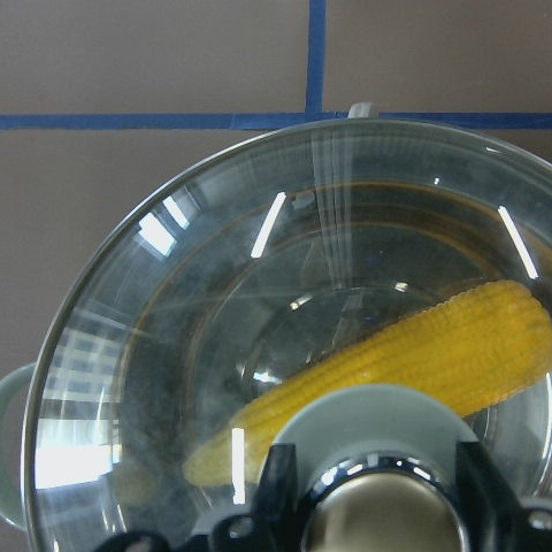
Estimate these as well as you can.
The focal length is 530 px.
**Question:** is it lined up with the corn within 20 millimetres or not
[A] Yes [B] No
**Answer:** B

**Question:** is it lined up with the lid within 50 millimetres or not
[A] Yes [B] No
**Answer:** B

